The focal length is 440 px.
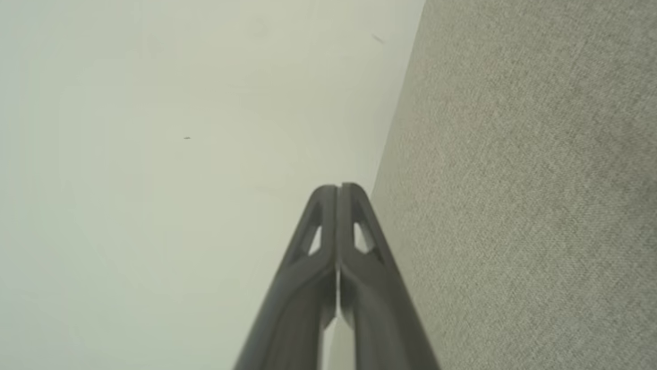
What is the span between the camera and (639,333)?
14.3cm

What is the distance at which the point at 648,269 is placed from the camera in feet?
0.47

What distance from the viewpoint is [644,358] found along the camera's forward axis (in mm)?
140

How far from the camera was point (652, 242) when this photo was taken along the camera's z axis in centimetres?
14.2

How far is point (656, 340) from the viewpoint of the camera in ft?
0.45
